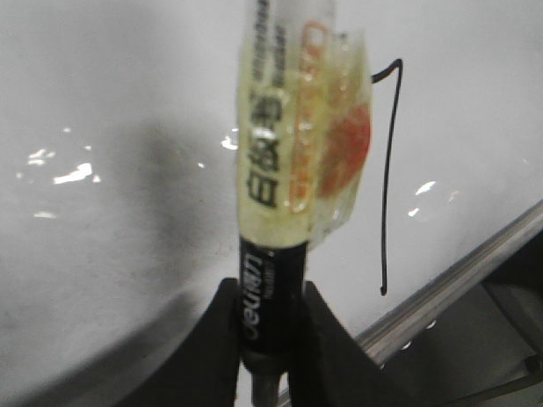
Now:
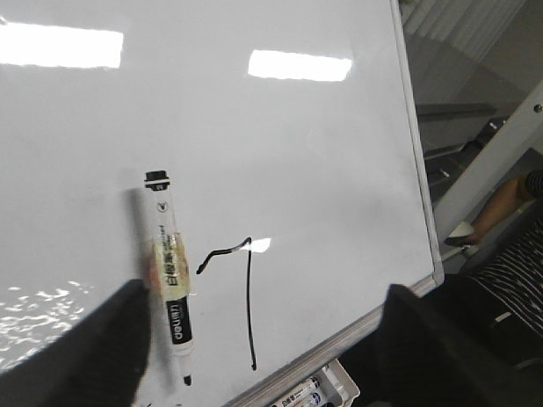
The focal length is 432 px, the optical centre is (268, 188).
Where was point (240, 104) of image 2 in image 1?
out of view
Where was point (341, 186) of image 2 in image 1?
out of view
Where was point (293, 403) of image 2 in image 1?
hidden
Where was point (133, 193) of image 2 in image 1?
out of view
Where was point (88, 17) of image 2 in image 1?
out of view
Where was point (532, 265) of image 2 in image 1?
out of view
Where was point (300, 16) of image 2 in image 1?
out of view
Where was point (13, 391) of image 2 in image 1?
on the gripper
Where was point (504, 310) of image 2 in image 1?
out of view
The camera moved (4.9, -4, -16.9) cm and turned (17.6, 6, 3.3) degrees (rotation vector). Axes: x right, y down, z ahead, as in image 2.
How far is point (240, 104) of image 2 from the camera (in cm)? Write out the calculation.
Same point in image 1: out of view, so can't triangulate
Estimated depth ≈ 35.8 cm
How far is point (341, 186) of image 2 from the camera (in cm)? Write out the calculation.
Same point in image 1: out of view, so can't triangulate
Estimated depth ≈ 45.0 cm
